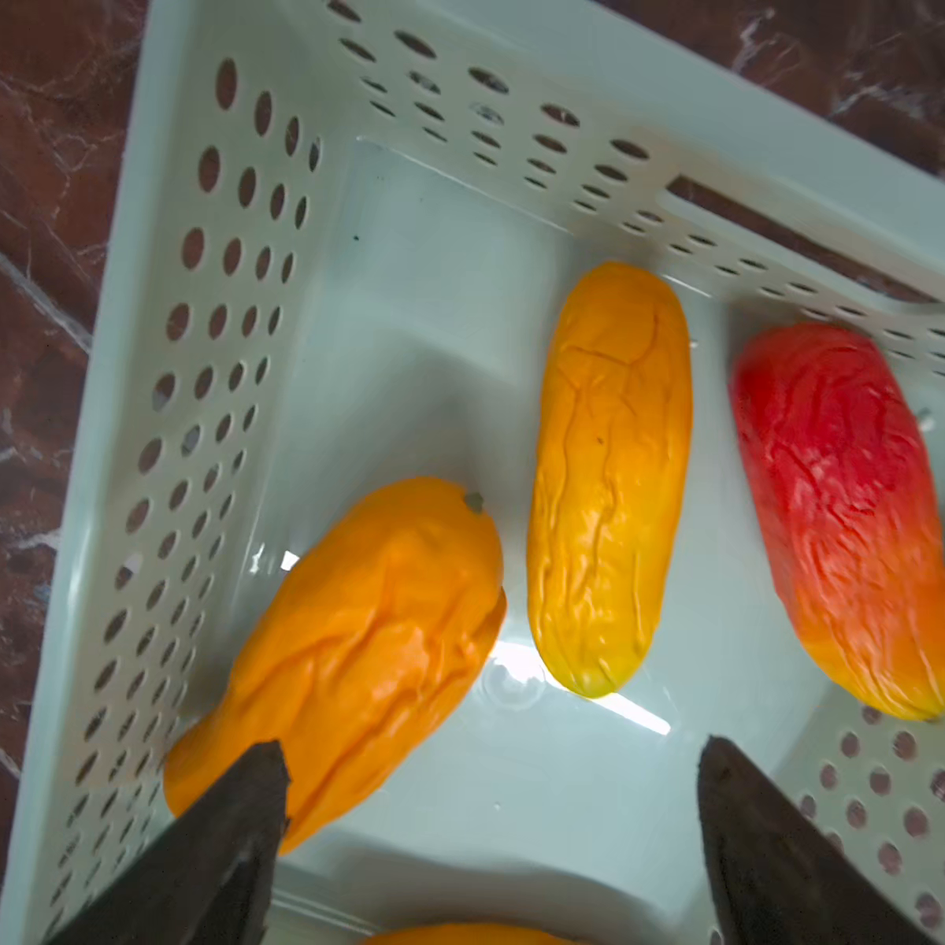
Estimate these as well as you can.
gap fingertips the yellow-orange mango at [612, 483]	77 millimeters
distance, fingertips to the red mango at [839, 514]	118 millimeters
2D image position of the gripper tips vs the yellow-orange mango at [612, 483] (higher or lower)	lower
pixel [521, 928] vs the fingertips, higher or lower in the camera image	lower
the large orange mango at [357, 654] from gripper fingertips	62 millimeters
